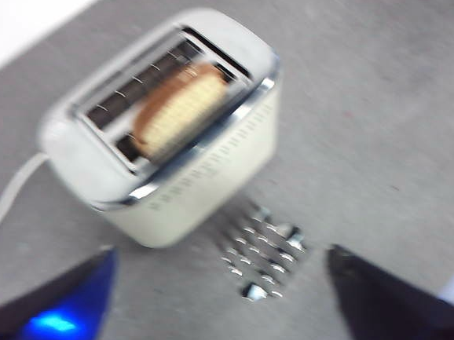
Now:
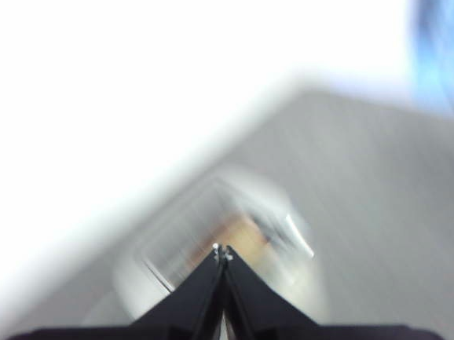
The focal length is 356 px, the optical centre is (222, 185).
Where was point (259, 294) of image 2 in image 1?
on the gripper
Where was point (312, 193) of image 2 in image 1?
[290, 40]
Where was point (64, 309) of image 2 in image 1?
out of view
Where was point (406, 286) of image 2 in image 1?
[376, 156]
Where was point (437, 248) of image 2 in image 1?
[418, 116]
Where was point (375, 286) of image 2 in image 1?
[343, 154]
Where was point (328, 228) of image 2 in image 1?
[304, 85]
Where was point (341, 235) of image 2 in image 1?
[316, 94]
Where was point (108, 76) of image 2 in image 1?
out of view
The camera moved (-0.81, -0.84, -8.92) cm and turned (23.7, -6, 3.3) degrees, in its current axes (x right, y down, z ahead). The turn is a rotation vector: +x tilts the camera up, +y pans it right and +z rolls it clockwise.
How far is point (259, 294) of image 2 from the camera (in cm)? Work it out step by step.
Same point in image 1: it moves with the camera, so can't triangulate
Estimated depth ≈ 9.2 cm
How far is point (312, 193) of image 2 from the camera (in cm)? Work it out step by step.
Same point in image 1: (290, 40)
Lens distortion: small
Without the rotation = (290, 40) rotated by (-23.7, 6, -3.3) degrees = (319, 189)
Shift in x = 319 - 312 = 7 px, too small to triangulate
Estimated depth ≈ 73.1 cm
